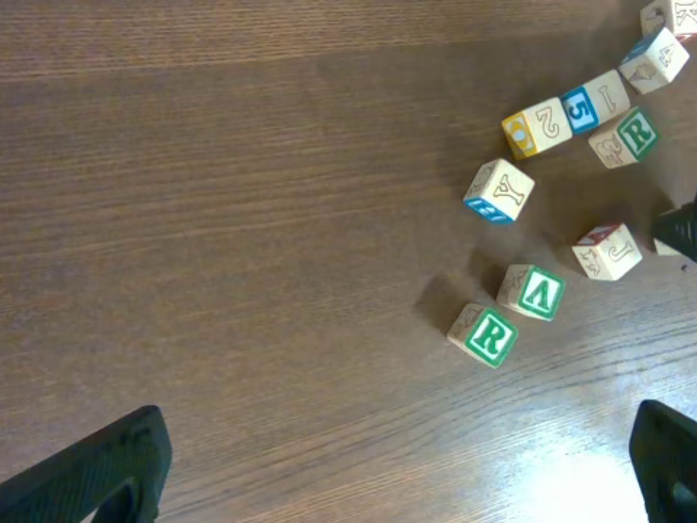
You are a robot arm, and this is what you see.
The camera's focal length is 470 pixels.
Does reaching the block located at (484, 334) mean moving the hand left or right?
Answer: right
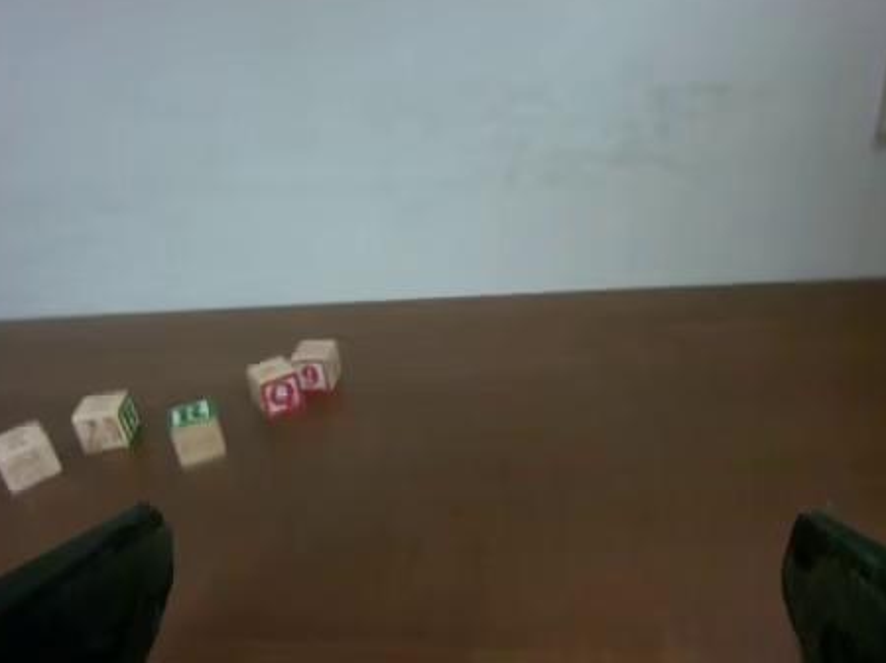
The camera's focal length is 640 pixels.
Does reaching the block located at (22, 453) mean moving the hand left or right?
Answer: left
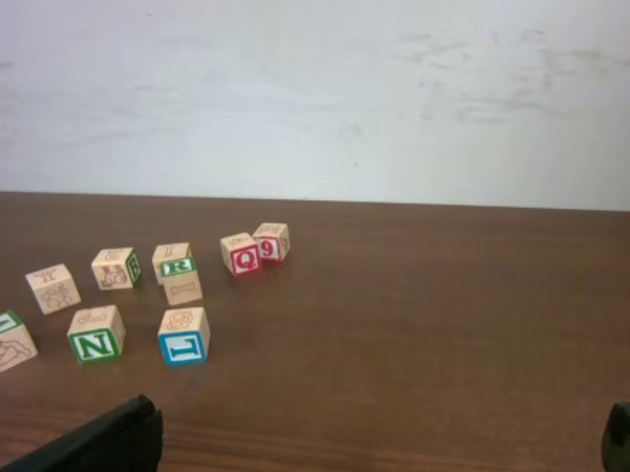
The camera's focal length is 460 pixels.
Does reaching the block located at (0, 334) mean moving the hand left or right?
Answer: left
